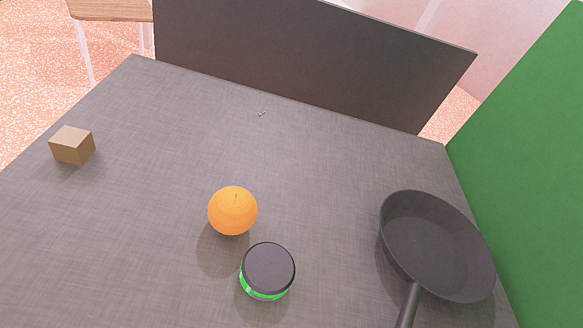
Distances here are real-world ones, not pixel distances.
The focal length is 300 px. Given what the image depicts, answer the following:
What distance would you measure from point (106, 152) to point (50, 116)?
148.7cm

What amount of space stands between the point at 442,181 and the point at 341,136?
286 millimetres

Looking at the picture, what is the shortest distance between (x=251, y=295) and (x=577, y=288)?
529 millimetres

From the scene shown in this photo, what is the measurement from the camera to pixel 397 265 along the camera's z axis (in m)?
0.520

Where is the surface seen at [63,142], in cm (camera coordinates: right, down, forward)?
(-38.1, -3.6, 49.7)

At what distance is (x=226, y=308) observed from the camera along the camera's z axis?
43.2 centimetres

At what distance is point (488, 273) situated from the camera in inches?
22.17

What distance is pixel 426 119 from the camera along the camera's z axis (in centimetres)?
104.6

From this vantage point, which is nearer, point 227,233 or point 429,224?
point 227,233

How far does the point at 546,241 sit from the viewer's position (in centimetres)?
55.5

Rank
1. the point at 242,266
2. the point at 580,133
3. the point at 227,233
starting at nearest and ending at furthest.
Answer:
1. the point at 242,266
2. the point at 227,233
3. the point at 580,133

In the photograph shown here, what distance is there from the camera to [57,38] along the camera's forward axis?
2.133 m

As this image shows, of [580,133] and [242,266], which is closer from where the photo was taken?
[242,266]

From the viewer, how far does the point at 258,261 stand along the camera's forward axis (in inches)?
17.97

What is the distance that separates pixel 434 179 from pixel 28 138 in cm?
187.3

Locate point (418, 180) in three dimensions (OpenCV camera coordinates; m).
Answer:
(0.323, 0.042, 0.755)

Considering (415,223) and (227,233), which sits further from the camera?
(415,223)

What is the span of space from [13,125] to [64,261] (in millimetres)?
1621

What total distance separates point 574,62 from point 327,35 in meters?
0.566

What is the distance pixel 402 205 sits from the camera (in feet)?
2.152

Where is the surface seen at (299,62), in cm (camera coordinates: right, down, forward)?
(2.6, -32.3, 94.3)

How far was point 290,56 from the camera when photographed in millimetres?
934

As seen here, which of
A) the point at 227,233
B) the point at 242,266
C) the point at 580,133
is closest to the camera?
the point at 242,266
